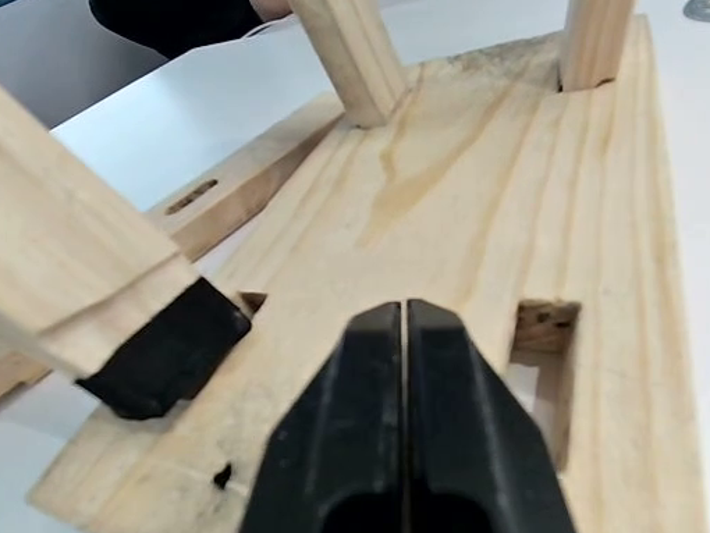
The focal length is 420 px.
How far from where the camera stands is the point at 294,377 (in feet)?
0.360

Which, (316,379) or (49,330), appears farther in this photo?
(49,330)

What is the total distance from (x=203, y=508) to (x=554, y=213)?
4.75 inches

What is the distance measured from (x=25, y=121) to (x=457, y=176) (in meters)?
0.122

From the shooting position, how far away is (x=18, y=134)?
0.322 feet

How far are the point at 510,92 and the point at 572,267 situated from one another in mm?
115

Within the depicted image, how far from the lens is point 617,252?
0.108 m

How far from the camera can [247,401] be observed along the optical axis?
109 mm

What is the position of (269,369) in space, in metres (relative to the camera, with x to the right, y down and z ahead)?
(-0.023, 0.028, 0.115)

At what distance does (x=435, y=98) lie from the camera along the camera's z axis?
21.1cm

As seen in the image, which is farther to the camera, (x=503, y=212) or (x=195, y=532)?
(x=503, y=212)

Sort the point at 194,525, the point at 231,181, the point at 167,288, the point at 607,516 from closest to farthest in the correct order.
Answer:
the point at 607,516, the point at 194,525, the point at 167,288, the point at 231,181

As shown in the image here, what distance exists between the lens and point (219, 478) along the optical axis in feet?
0.312

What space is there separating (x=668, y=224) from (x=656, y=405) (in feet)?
0.182

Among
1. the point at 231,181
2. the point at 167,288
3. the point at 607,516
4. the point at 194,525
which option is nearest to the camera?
the point at 607,516

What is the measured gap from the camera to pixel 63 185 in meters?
0.102

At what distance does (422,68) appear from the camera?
0.242m

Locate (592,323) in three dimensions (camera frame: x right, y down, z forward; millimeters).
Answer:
(56, 13, 95)

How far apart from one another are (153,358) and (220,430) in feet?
0.085

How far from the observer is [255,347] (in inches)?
4.86

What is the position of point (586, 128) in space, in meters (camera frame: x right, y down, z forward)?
(0.084, -0.050, 0.152)

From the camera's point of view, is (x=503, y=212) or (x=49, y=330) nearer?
(x=49, y=330)
